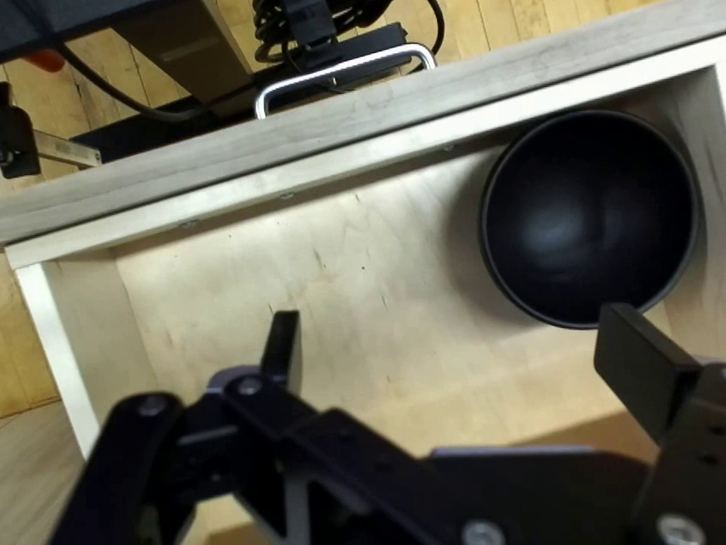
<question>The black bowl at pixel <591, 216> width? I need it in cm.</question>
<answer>11.9 cm.</answer>
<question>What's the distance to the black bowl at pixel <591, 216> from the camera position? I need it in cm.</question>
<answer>34.6 cm.</answer>
